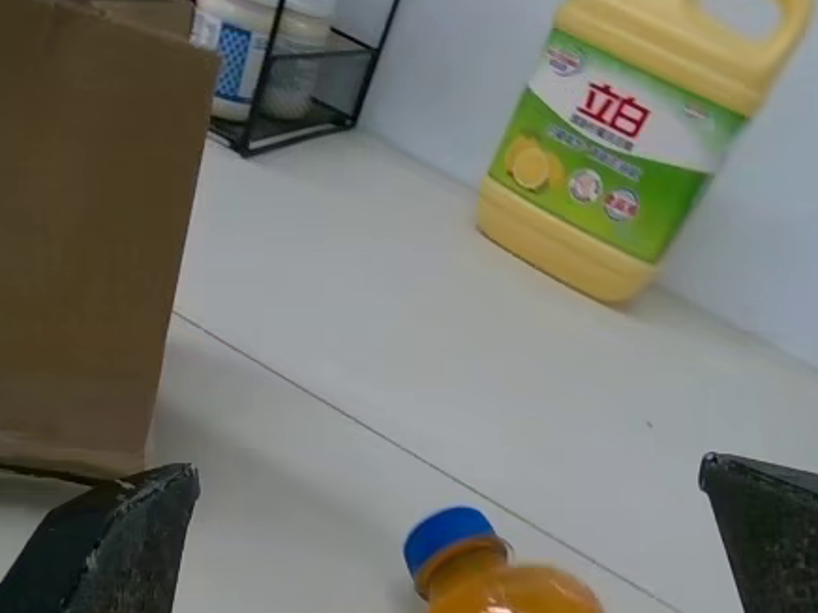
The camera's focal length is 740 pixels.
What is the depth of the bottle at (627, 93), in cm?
47.3
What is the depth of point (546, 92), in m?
0.484
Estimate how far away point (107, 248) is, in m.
0.175
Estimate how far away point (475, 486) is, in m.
0.298
